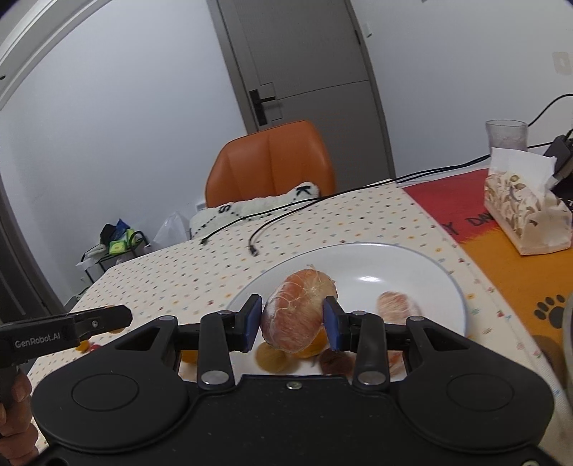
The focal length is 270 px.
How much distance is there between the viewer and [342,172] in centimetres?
173.1

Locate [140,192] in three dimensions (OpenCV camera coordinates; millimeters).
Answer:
(-1117, -320, 1697)

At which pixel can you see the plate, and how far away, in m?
[423,272], 0.220 m

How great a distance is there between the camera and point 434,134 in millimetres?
1054

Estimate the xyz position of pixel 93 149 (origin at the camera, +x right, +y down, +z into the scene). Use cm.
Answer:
(-151.1, -65.8, 151.5)

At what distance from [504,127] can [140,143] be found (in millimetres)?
1935

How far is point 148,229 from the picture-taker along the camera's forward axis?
71.73 inches

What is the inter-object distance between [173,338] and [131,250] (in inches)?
76.68

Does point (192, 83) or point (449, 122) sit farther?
point (192, 83)

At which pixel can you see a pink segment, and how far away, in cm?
[398, 308], 20.3 cm

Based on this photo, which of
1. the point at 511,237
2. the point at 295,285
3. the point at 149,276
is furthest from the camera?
the point at 149,276

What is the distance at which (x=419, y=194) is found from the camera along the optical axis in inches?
17.28

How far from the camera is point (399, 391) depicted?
49 millimetres

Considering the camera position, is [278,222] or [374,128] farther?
[374,128]

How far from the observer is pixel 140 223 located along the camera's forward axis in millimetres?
1798

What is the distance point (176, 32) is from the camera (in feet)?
4.08

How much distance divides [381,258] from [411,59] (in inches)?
46.66

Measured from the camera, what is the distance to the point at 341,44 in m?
1.36

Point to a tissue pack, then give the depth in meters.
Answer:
(523,212), 0.214 meters

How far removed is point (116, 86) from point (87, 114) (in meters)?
0.34
